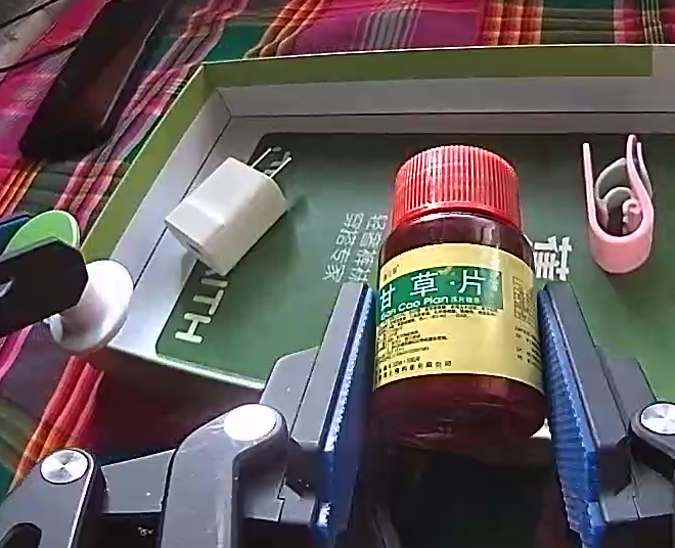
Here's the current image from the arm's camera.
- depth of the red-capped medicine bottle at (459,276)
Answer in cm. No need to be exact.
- The red-capped medicine bottle at (459,276) sits about 11 cm away.
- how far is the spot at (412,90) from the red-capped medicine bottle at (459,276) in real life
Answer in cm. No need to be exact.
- They're about 17 cm apart.
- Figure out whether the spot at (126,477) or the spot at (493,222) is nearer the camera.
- It's the spot at (126,477).
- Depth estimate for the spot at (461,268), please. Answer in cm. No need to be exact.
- Somewhere near 11 cm.
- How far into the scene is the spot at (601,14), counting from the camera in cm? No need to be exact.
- The spot at (601,14) sits about 27 cm away.
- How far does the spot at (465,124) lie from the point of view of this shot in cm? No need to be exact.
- It's 25 cm away.
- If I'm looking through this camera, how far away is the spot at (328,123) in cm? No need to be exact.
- About 28 cm.
